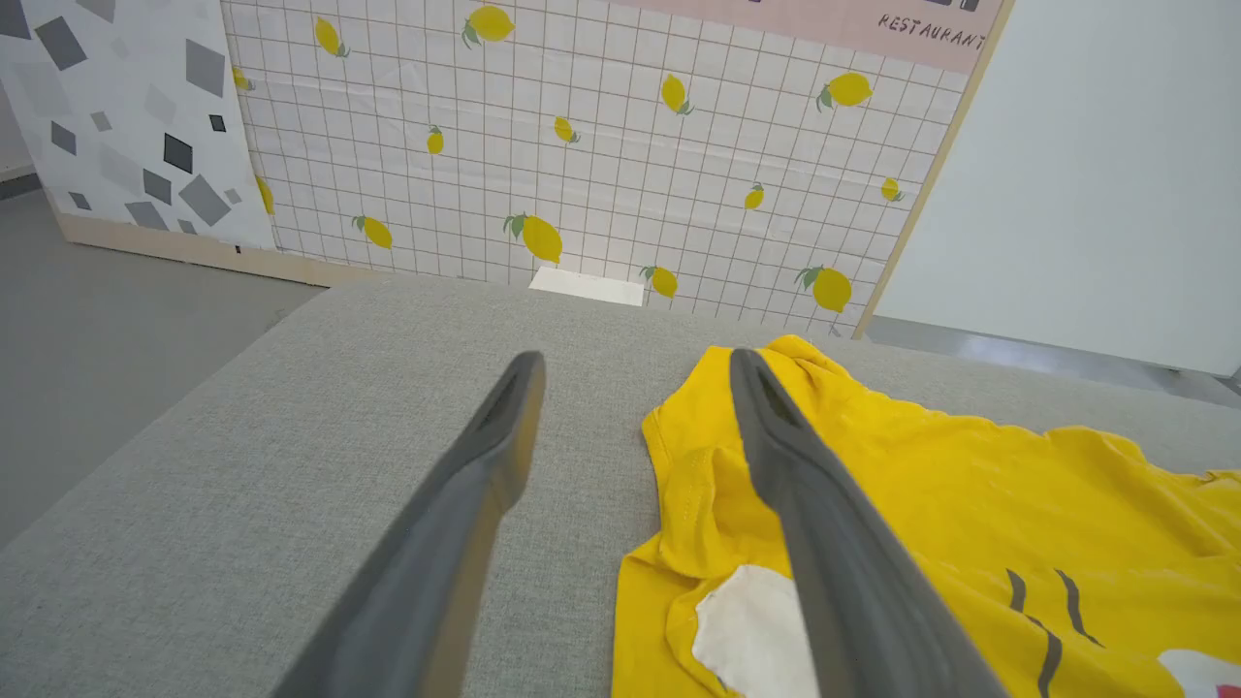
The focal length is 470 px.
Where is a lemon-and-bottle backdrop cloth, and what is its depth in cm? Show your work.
Position in the image: (679, 151)
Endpoints: (255, 167), (930, 167)
Apparent size = 930 - 255 = 675 px
Real size: about 125.2 cm
Depth = focal length * real size / apparent size = 470 * 125.2 / 675 = 87.2 cm
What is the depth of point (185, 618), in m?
0.186
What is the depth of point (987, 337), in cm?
116.2
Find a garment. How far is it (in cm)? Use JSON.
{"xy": [1074, 544], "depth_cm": 25.8}
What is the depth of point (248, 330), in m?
0.902
